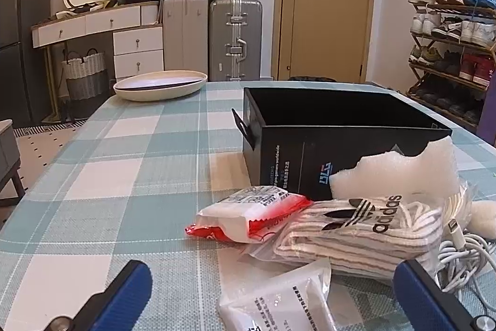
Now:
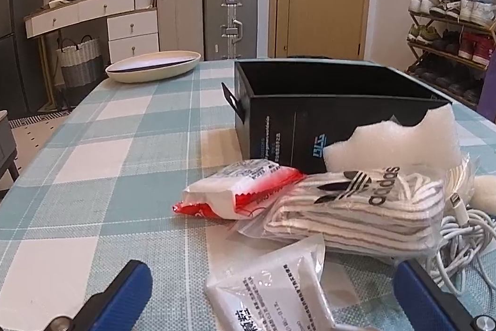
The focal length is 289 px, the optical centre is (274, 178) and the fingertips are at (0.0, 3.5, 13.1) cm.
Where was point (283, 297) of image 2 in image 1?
[293, 317]
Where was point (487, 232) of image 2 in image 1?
[482, 255]
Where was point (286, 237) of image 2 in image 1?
[295, 261]
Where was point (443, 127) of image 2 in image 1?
[443, 159]
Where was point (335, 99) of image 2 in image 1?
[342, 129]
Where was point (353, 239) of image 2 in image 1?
[357, 263]
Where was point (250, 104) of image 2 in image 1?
[262, 134]
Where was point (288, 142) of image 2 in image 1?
[296, 170]
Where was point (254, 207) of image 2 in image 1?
[265, 232]
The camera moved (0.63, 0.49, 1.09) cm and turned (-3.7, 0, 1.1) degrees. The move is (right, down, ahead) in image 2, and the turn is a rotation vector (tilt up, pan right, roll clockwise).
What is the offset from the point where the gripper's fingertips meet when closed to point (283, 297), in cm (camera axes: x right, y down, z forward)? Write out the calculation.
Same point in image 1: (293, 317)
Lens distortion: too large to triangulate
Depth by eye ≈ 12.9 cm
Right of the camera ≈ 0.5 cm
Down from the camera ≈ 5.7 cm
From the fingertips = (right, down, depth) - fingertips = (0.5, 5.7, 12.9) - (0.0, 3.5, 13.1) = (0.5, 2.2, -0.2) cm
Is that point where the fingertips would close? no
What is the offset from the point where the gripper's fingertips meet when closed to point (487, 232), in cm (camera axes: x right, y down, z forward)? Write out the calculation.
Same point in image 1: (482, 255)
Lens distortion: too large to triangulate
Depth by eye ≈ 14.8 cm
Right of the camera ≈ 13.8 cm
Down from the camera ≈ 3.5 cm
From the fingertips = (right, down, depth) - fingertips = (13.8, 3.5, 14.8) - (0.0, 3.5, 13.1) = (13.8, 0.0, 1.7) cm
Is that point where the fingertips would close? no
